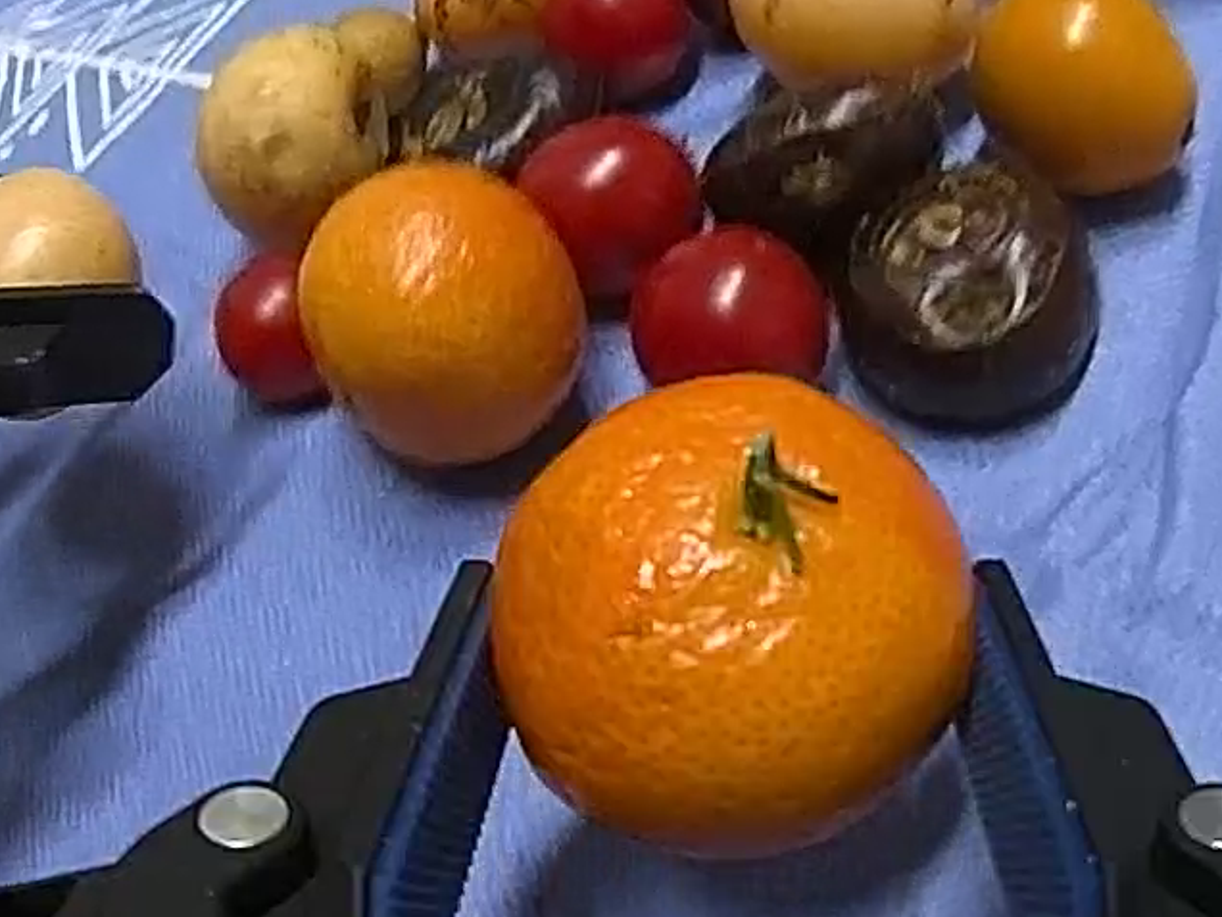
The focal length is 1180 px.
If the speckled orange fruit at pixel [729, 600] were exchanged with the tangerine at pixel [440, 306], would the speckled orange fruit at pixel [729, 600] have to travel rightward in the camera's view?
no

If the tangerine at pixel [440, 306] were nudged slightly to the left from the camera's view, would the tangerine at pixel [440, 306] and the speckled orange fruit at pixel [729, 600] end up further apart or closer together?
further apart

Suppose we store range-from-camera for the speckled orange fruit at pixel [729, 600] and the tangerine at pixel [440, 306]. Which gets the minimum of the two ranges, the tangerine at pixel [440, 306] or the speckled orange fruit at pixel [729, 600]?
the speckled orange fruit

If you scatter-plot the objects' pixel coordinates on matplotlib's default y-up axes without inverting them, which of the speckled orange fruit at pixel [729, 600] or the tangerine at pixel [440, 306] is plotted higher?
the speckled orange fruit

